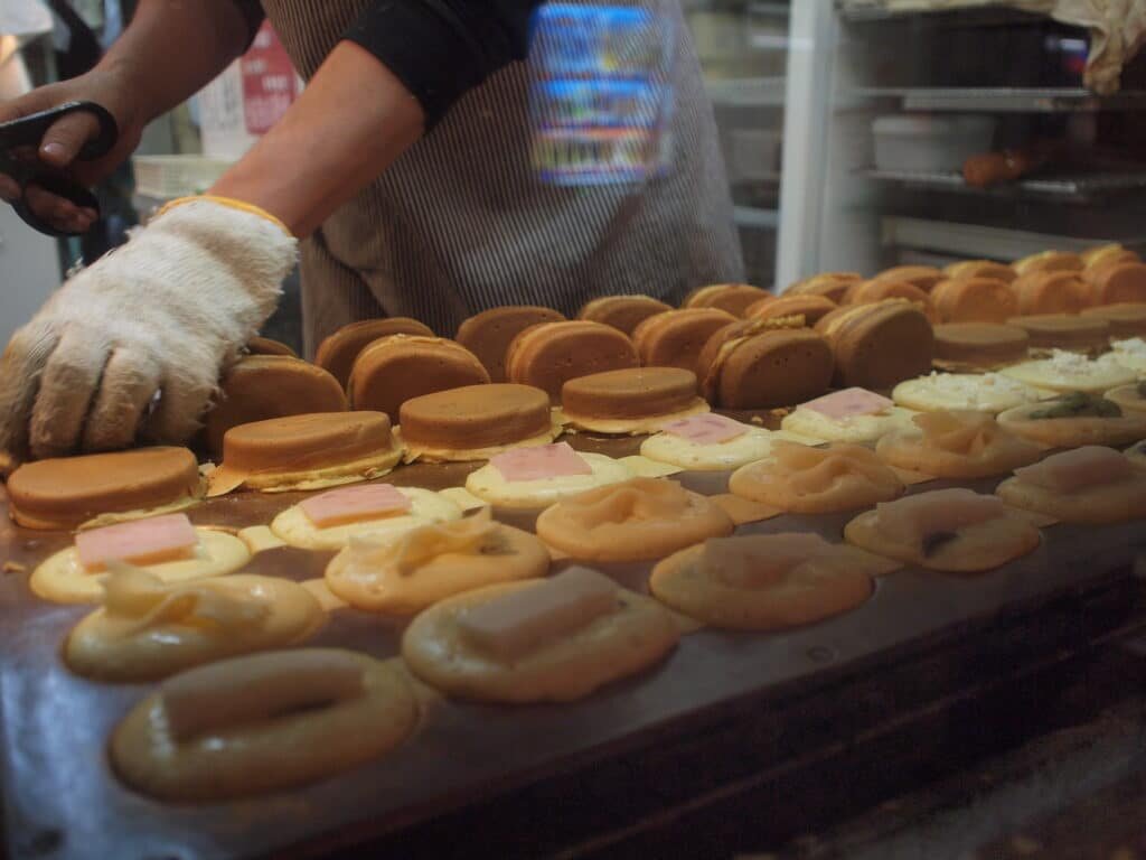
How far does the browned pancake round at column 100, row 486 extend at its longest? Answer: I make the browned pancake round at column 100, row 486 about 7.5 cm.
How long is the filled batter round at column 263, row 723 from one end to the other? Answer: close to 8.7 cm
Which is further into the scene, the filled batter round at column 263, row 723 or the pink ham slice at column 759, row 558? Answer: The pink ham slice, by depth.
